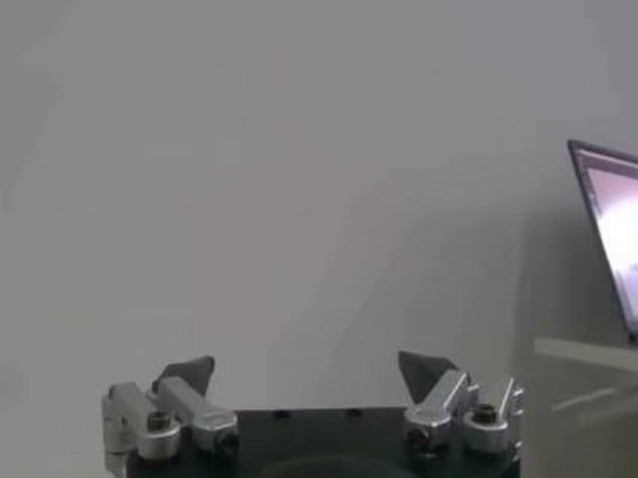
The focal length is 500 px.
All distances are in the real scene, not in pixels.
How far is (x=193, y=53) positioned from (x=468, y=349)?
0.501 m

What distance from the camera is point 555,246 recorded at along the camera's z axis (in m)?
0.721

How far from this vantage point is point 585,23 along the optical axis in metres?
0.760

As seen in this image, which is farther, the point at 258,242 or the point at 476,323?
the point at 476,323

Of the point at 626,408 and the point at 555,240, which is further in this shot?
the point at 555,240

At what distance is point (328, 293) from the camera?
612mm

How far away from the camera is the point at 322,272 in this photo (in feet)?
2.003

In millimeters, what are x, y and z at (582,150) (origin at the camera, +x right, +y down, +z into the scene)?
(329, -109, 644)

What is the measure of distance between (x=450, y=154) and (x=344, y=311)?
0.254 m

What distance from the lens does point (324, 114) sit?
62.1 centimetres

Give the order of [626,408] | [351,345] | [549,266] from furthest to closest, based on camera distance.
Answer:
1. [549,266]
2. [351,345]
3. [626,408]

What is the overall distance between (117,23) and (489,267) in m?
0.546

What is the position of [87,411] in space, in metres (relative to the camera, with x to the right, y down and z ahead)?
(-0.243, 0.182, 0.506)

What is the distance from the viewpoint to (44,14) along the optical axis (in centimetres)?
52.1

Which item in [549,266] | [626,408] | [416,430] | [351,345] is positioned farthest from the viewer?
[549,266]

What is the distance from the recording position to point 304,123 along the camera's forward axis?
0.613 metres

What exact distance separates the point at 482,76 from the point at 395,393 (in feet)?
1.440

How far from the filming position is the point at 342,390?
608 millimetres

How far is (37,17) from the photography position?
1.701 ft

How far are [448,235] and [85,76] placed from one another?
0.475 meters

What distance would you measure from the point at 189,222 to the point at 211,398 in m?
0.200

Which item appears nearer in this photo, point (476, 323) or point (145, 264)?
point (145, 264)

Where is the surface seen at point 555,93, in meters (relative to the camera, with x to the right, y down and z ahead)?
(0.339, -0.209, 0.741)
